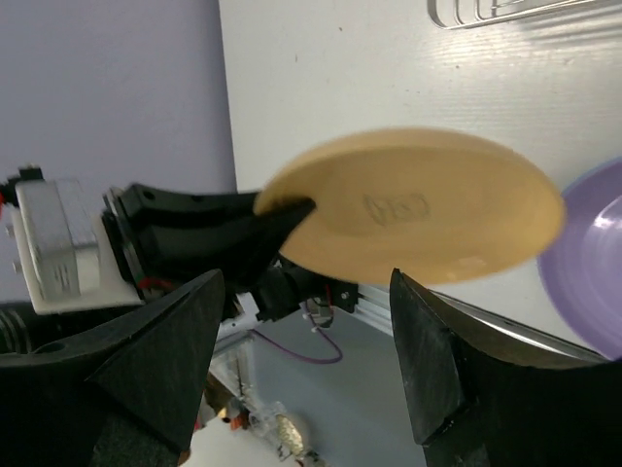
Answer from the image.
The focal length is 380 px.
Which way should the camera turn, left or right, for the lavender plate seen at [581, 265] to still be visible after whatever is at the centre of the current view has left the frame?
right
Would the dish rack seen at [450, 15] have to move rightward in the picture to reach its centre?
no
